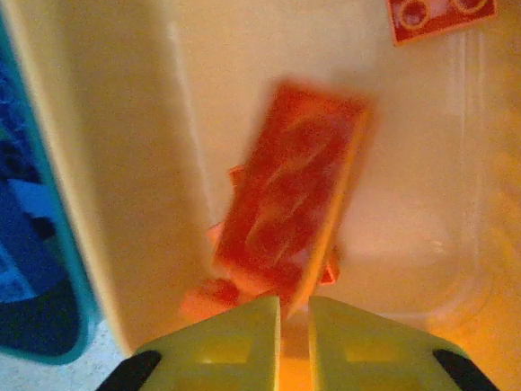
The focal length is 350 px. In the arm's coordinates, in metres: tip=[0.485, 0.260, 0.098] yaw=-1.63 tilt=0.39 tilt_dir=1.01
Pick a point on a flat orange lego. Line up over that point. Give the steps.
Flat orange lego: at (296, 192)
Going straight down, the gripper lands at: (348, 216)
Gap right in the picture ≈ -0.012 m
Gap up in the picture ≈ 0.021 m
Picture right, in the arm's axes = (cos(yaw), sin(yaw)) = (cos(-1.63), sin(-1.63)) = (-0.059, -0.998)
Picture up, in the arm's axes = (-sin(yaw), cos(yaw)) = (0.998, -0.059)
Move = gap right · picture right + gap up · picture up = -0.012 · (-0.059, -0.998) + 0.021 · (0.998, -0.059) = (0.022, 0.011) m
Goal = tip + move = (0.485, 0.260) + (0.022, 0.011) = (0.507, 0.271) m
Distance to move = √(0.022² + 0.011²) = 0.025 m
Already lined up (within 0.02 m)? 0.025 ≥ 0.02, so no
